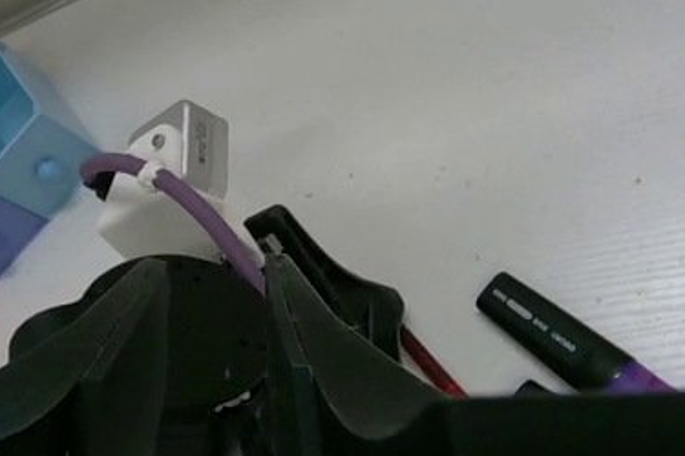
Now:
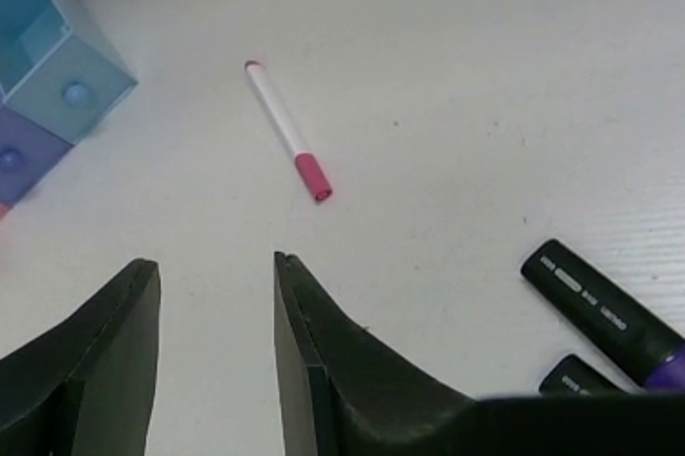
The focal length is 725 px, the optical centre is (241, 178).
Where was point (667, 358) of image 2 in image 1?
[615, 375]
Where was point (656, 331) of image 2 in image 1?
[603, 350]
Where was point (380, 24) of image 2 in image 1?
[330, 84]
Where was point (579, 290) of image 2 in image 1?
[531, 318]
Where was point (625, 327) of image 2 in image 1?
[574, 349]
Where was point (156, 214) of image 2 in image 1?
hidden
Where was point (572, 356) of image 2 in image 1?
[530, 382]
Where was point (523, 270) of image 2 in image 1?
[478, 304]
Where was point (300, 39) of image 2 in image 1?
[257, 103]
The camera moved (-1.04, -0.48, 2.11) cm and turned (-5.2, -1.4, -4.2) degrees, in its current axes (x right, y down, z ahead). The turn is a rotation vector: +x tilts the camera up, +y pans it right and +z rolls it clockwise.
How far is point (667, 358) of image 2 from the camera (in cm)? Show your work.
In image 1: (615, 375)
Lens distortion: small
Corrected for the turn = (615, 375) rotated by (5.2, 1.4, 4.2) degrees = (616, 335)
Parallax in x = 616 - 667 = -51 px
Pixels from centre = 616 - 241 = 375 px
Depth = (focal length * move right - pixels from centre * move ahead) / parallax = (725 * (-1.04) - 375 * 2.11) / (-51) = (-754 - 791.25) / (-51) = -1545.25 / (-51) = 30.3 cm
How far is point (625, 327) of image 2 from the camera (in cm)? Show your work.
In image 1: (574, 349)
Lens distortion: small
Corrected for the turn = (574, 349) rotated by (5.2, 1.4, 4.2) degrees = (578, 307)
Parallax in x = 578 - 625 = -47 px
Pixels from centre = 578 - 241 = 337 px
Depth = (focal length * move right - pixels from centre * move ahead) / parallax = (725 * (-1.04) - 337 * 2.11) / (-47) = (-754 - 711.07) / (-47) = -1465.07 / (-47) = 31.2 cm
